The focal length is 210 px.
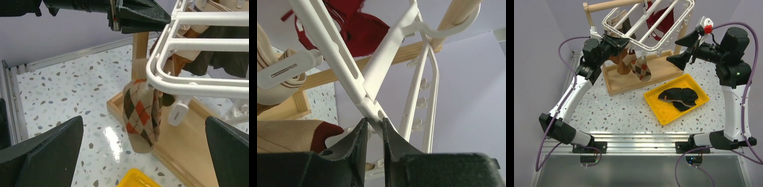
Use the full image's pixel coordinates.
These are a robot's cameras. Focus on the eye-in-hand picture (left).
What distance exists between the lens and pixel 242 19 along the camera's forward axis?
0.292 m

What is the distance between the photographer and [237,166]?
93mm

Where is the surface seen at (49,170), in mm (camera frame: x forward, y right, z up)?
(102, -35, -36)

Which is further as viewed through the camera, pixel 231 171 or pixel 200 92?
pixel 200 92

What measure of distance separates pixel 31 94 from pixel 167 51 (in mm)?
653

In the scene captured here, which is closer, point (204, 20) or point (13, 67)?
point (204, 20)

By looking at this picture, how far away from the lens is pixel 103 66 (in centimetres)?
87.7

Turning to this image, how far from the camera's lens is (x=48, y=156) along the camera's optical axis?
0.100 metres

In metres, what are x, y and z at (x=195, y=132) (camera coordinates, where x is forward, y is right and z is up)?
(0.692, 0.237, -0.131)

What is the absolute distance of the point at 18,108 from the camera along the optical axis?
756 millimetres

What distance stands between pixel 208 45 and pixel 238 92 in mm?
83

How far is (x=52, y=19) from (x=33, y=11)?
51.9 centimetres

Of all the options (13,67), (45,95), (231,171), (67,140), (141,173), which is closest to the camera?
(231,171)

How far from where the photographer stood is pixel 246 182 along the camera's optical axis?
8.4 cm

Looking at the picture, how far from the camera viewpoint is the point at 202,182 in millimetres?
595

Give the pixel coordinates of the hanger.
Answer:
[228, 45]

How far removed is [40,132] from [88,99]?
189mm

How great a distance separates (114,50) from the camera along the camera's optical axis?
3.075 feet
